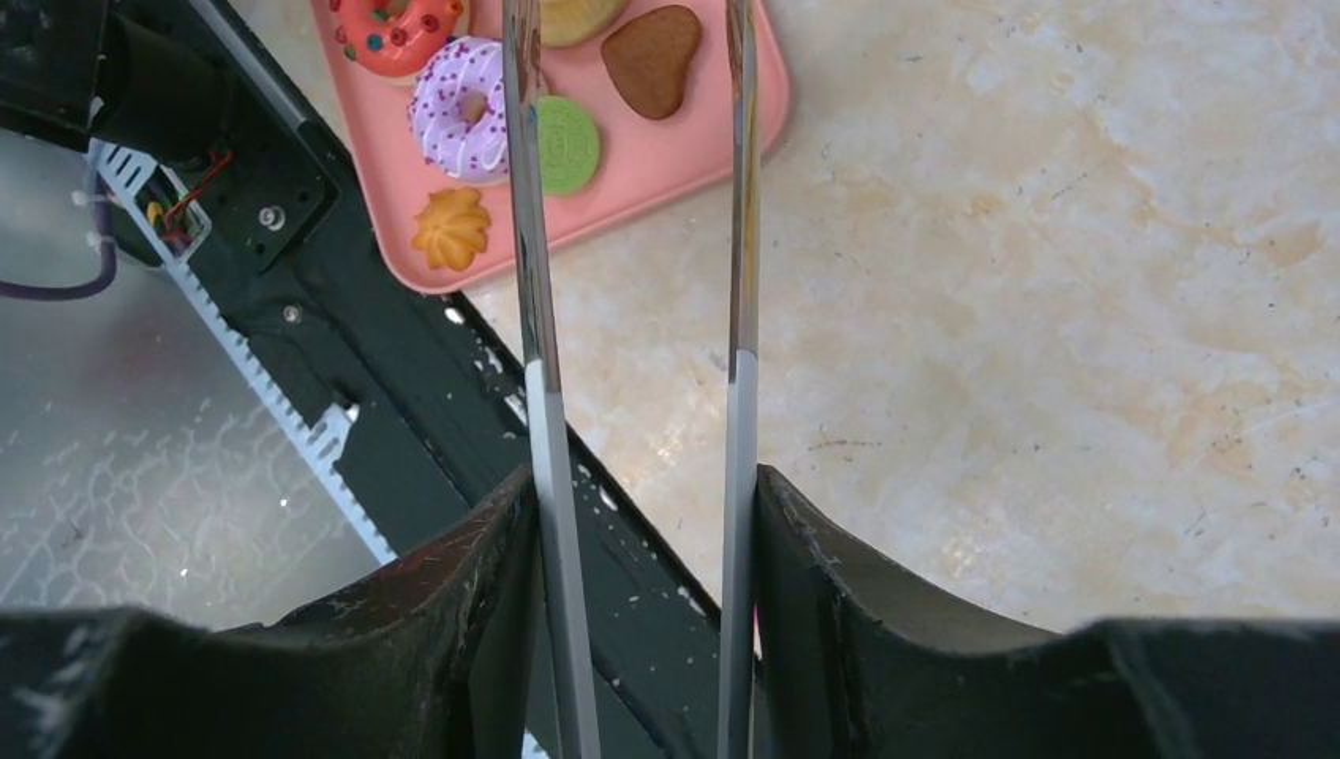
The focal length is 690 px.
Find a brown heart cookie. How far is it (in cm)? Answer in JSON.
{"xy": [648, 48], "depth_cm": 31.4}
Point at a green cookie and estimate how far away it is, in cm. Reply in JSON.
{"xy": [569, 138], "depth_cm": 31.7}
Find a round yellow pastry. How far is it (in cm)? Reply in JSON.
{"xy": [454, 220], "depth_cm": 34.3}
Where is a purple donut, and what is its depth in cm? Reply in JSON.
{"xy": [459, 117], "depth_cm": 32.5}
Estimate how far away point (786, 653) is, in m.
0.105
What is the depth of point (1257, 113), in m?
0.263
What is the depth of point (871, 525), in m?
0.308
